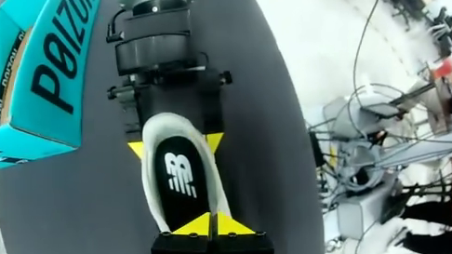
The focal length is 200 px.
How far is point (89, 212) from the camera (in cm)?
24.9
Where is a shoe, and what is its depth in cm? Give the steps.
Pixel: (182, 185)
Endpoints: (142, 178), (214, 159)
Span in the image = √((214 - 142)² + (178 - 159)²) = 74 px
Actual span ≈ 8.0 cm
Depth = focal length · actual span / span in the image = 200 · 8.0 / 74 = 21.6 cm
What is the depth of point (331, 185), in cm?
93.1
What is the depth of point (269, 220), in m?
0.268
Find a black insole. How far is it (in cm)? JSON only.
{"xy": [179, 164], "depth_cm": 23.6}
